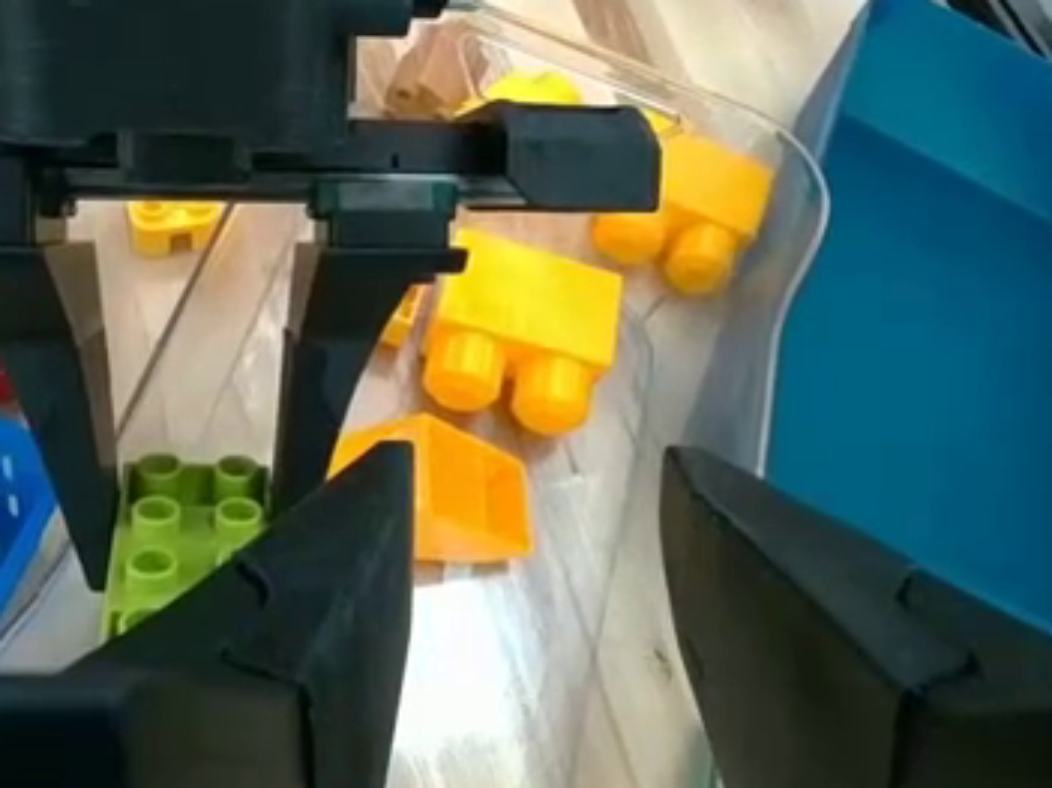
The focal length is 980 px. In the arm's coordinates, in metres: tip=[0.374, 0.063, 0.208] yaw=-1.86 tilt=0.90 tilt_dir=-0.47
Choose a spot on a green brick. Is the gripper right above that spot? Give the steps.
Green brick: at (193, 504)
Going straight down, the gripper lands at: (332, 732)
Gap right in the image ≈ -0.044 m
Gap up in the image ≈ 0.030 m
Image right, in the arm's axes = (cos(yaw), sin(yaw)) = (cos(-1.86), sin(-1.86)) = (-0.285, -0.958)
Image up, in the arm's axes = (-sin(yaw), cos(yaw)) = (0.958, -0.285)
Move = gap right · image right + gap up · image up = -0.044 · (-0.285, -0.958) + 0.030 · (0.958, -0.285) = (0.041, 0.034) m
Goal = tip + move = (0.374, 0.063) + (0.041, 0.034) = (0.415, 0.097) m
Distance to move = √(0.041² + 0.034²) = 0.053 m
Lined up (within 0.02 m)? 0.053 ≥ 0.02, so no
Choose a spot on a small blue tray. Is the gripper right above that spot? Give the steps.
Small blue tray: at (1020, 417)
Going straight down, the gripper lands at: (332, 732)
Gap right in the image ≈ 0.287 m
Gap up in the image ≈ 0.131 m
Image right, in the arm's axes = (cos(yaw), sin(yaw)) = (cos(-1.86), sin(-1.86)) = (-0.285, -0.958)
Image up, in the arm's axes = (-sin(yaw), cos(yaw)) = (0.958, -0.285)
Move = gap right · image right + gap up · image up = 0.287 · (-0.285, -0.958) + 0.131 · (0.958, -0.285) = (0.044, -0.312) m
Goal = tip + move = (0.374, 0.063) + (0.044, -0.312) = (0.418, -0.249) m
Distance to move = √(0.044² + (-0.312)²) = 0.315 m
Lined up (within 0.02 m)? 0.315 ≥ 0.02, so no
